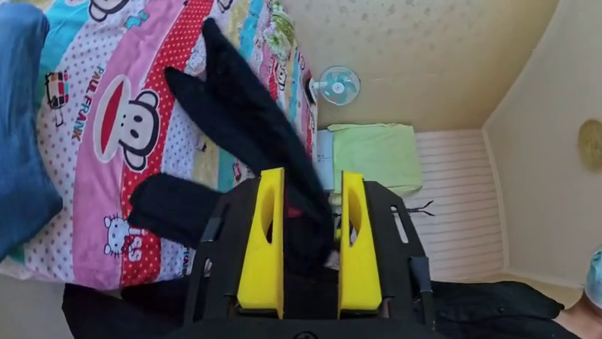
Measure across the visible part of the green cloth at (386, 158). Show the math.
Physical size ~ 96.5 cm
Endpoints: (332, 160), (418, 158)
Apparent size = sqrt((418 - 332)**2 + (160 - 158)**2) = 86 px
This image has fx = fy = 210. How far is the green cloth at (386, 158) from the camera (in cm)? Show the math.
Distance from the camera = focal length * physical size / apparent size = 210 * 96.5 / 86 = 235.6 cm
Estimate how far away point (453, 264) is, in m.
2.098
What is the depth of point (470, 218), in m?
2.198
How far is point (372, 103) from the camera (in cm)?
202.8
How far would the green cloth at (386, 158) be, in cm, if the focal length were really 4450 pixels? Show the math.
Distance from the camera = focal length * physical size / apparent size = 4450 * 96.5 / 86 = 4993.3 cm
